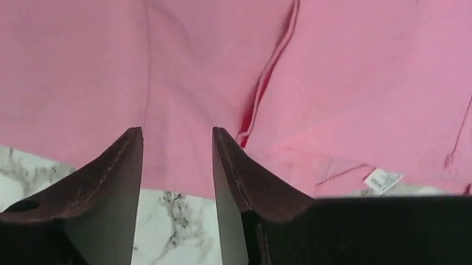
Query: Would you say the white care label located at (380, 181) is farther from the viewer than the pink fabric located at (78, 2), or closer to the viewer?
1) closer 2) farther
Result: 2
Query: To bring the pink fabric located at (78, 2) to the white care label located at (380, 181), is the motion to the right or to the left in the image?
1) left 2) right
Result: 2
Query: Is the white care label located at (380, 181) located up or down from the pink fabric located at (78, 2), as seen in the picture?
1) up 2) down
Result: 2
